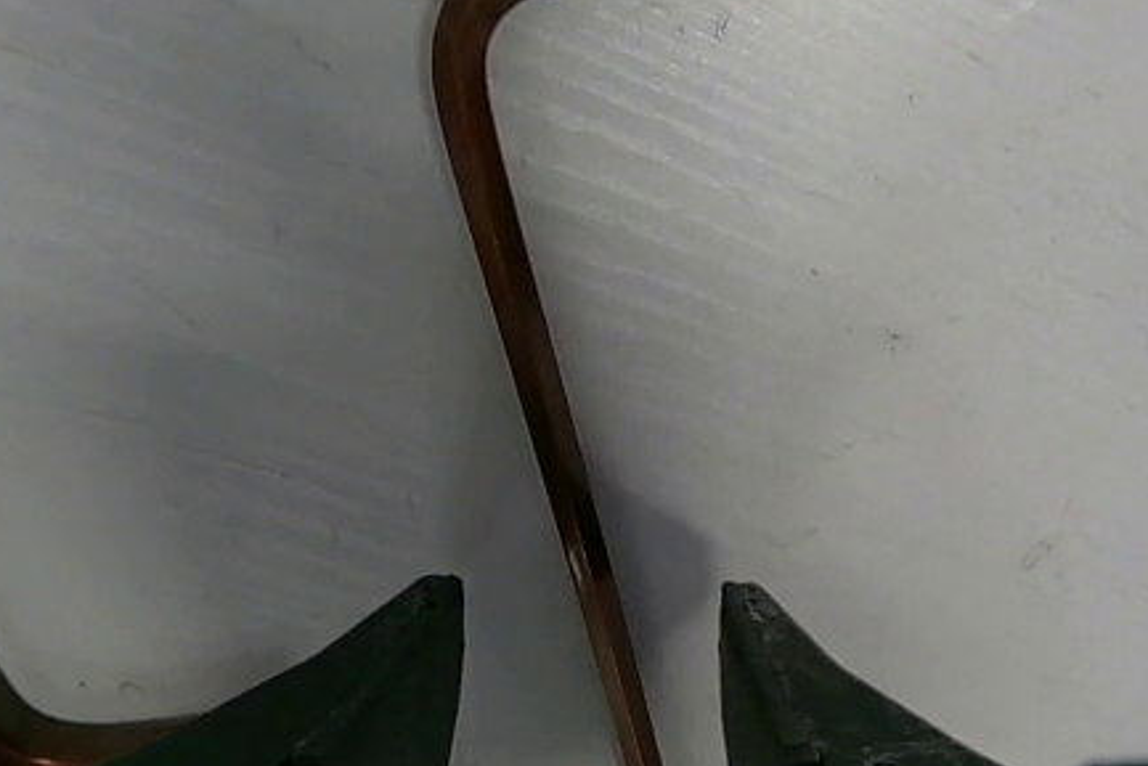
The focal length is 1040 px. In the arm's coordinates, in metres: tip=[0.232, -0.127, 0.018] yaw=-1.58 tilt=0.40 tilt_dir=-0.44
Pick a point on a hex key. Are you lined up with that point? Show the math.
Hex key: pixel (552, 372)
Spot straight below the gripper: (580, 576)
Error right in the picture ~ -0.003 m
Error up in the picture ~ 0.034 m
Picture right, in the arm's axes = (cos(yaw), sin(yaw)) = (cos(-1.58), sin(-1.58)) = (-0.009, -1.000)
Picture up, in the arm's axes = (-sin(yaw), cos(yaw)) = (1.000, -0.009)
Move = error right * picture right + error up * picture up = -0.003 * (-0.009, -1.000) + 0.034 * (1.000, -0.009) = (0.034, 0.003) m
New position = tip + move = (0.232, -0.127) + (0.034, 0.003) = (0.266, -0.124) m
Distance to move = sqrt(0.034**2 + 0.003**2) = 0.034 m
Lined up (within 0.02 m)? 0.034 >= 0.02, so no
